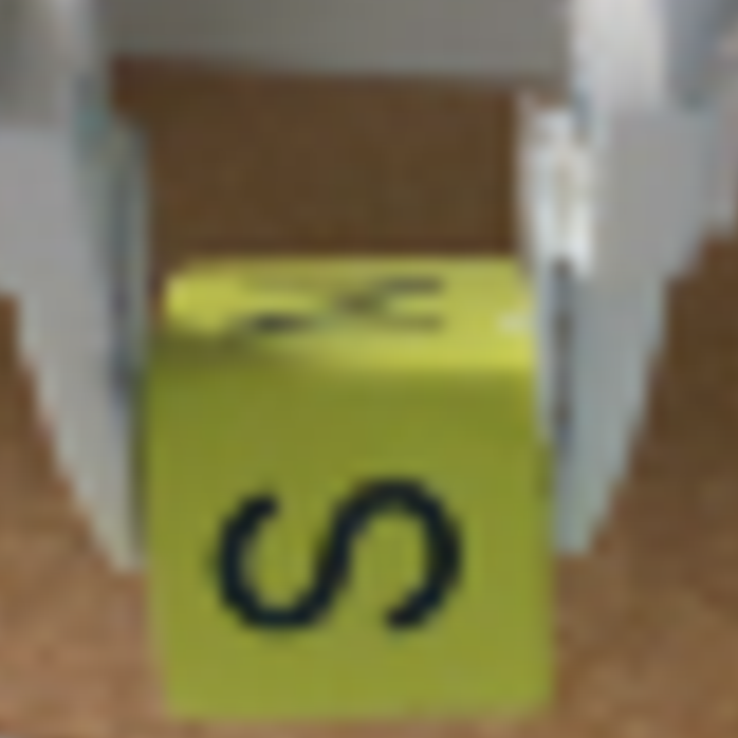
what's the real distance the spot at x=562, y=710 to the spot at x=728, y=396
9.6 cm
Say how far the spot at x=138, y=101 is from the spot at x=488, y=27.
9.6 cm
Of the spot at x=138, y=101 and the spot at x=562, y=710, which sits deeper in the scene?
The spot at x=138, y=101
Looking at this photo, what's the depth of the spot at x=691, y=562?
27.5 cm
